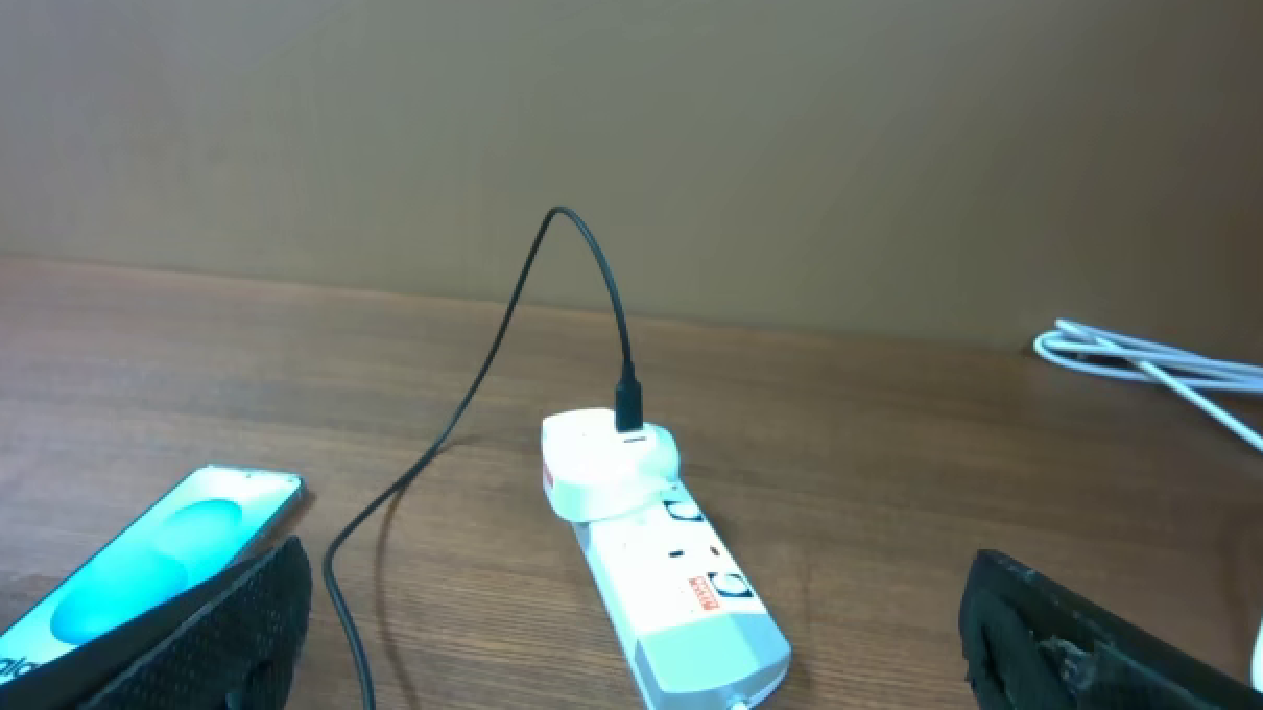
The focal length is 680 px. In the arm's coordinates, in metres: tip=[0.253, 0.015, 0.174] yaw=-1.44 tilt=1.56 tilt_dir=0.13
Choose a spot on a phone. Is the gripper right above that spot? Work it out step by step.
Phone: at (228, 502)
Going straight down, the gripper lands: below the image
Error right in the image ≈ -0.210 m
Error up in the image ≈ 0.219 m
Image right, in the arm's axes = (cos(yaw), sin(yaw)) = (cos(-1.44), sin(-1.44)) = (0.130, -0.991)
Image up, in the arm's axes = (-sin(yaw), cos(yaw)) = (0.991, 0.130)
Move = error right × image right + error up × image up = -0.210 × (0.130, -0.991) + 0.219 × (0.991, 0.130) = (0.190, 0.237) m
New position = tip + move = (0.253, 0.015) + (0.190, 0.237) = (0.443, 0.252) m
Length of the move = √(0.190² + 0.237²) = 0.304 m
Lined up (within 0.02 m)? 0.304 ≥ 0.02, so no
